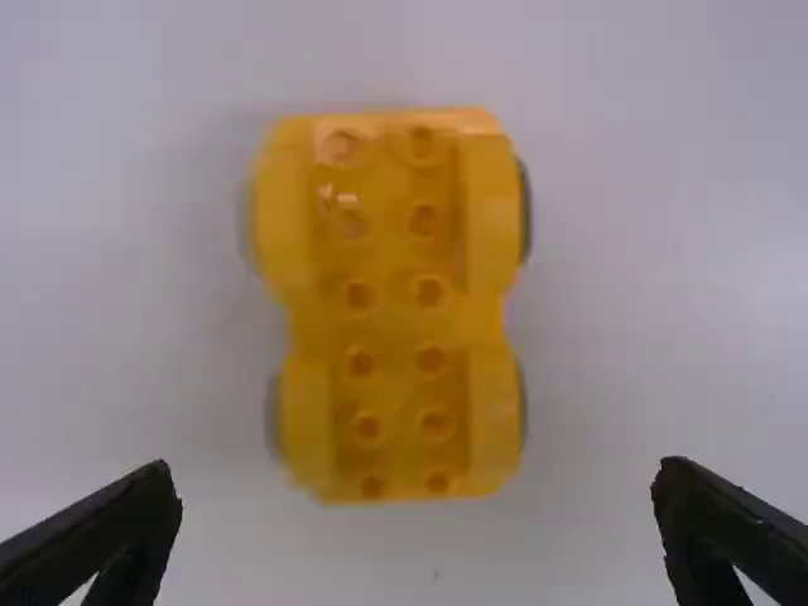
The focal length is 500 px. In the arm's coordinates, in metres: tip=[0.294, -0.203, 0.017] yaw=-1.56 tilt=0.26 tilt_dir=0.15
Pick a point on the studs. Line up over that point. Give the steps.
Studs: pixel (429, 360)
Going straight down, the gripper lands at: (420, 430)
Gap right in the image: about 0.002 m
Gap up in the image: about 0.017 m
Image right, in the arm's axes = (cos(yaw), sin(yaw)) = (cos(-1.56), sin(-1.56)) = (0.011, -1.000)
Image up, in the arm's axes = (-sin(yaw), cos(yaw)) = (1.000, 0.011)
Move = gap right * image right + gap up * image up = 0.002 * (0.011, -1.000) + 0.017 * (1.000, 0.011) = (0.017, -0.002) m
New position = tip + move = (0.294, -0.203) + (0.017, -0.002) = (0.311, -0.205) m
Distance to move = sqrt(0.017^2 + (-0.002)^2) = 0.017 m
Lined up already (within 0.02 m)? 0.017 < 0.02, so yes
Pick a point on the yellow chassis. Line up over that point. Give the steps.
Yellow chassis: pixel (393, 317)
Going straight down, the gripper lands at: (420, 430)
Gap right in the image: about -0.006 m
Gap up in the image: about 0.028 m
Image right, in the arm's axes = (cos(yaw), sin(yaw)) = (cos(-1.56), sin(-1.56)) = (0.011, -1.000)
Image up, in the arm's axes = (-sin(yaw), cos(yaw)) = (1.000, 0.011)
Move = gap right * image right + gap up * image up = -0.006 * (0.011, -1.000) + 0.028 * (1.000, 0.011) = (0.028, 0.006) m
New position = tip + move = (0.294, -0.203) + (0.028, 0.006) = (0.322, -0.197) m
Distance to move = sqrt(0.028^2 + 0.006^2) = 0.029 m
Lined up already (within 0.02 m)? 0.029 >= 0.02, so no
